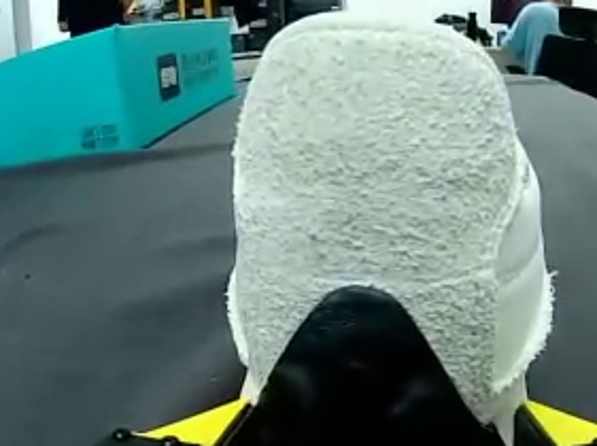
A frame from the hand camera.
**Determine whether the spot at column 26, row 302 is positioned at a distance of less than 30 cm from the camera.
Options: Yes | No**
Yes

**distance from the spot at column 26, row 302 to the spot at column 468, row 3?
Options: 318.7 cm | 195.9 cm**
318.7 cm

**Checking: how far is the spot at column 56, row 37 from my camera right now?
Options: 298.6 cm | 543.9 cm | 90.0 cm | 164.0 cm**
298.6 cm

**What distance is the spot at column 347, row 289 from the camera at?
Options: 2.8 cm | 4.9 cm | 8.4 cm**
8.4 cm

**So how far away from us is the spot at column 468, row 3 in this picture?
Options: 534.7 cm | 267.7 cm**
267.7 cm

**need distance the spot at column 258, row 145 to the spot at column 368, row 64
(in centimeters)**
2.7 cm.

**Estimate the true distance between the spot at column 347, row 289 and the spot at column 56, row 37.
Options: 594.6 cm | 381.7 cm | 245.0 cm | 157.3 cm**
381.7 cm

